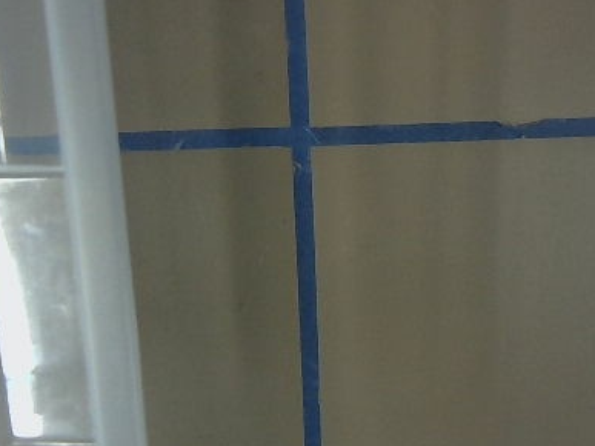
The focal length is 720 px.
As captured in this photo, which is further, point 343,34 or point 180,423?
point 180,423

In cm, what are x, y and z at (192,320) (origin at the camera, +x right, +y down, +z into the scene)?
(-5.7, 5.4, 40.2)

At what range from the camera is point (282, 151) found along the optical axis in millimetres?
375

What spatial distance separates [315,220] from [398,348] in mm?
89

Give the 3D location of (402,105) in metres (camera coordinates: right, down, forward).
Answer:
(0.054, -0.061, 0.367)

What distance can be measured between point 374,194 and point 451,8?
10.3 cm

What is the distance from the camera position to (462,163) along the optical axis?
0.37 meters

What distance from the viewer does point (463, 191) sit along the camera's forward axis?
378 millimetres

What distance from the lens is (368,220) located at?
384mm

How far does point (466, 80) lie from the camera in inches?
14.26

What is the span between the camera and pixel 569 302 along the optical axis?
1.291 feet

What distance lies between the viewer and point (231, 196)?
382 millimetres

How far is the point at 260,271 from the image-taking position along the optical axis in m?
0.39

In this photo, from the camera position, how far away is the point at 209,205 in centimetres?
38.4

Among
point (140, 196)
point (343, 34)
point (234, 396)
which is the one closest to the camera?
point (343, 34)

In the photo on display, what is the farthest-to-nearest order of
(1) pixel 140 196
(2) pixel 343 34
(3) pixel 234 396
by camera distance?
(3) pixel 234 396 → (1) pixel 140 196 → (2) pixel 343 34

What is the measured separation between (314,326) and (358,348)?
0.03 m

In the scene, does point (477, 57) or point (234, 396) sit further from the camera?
point (234, 396)

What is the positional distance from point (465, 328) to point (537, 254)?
0.06 m

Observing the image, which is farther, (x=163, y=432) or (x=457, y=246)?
(x=163, y=432)

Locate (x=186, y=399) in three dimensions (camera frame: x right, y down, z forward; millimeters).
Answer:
(-63, 101, 416)

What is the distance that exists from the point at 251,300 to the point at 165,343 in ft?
0.18

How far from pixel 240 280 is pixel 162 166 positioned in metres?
0.07
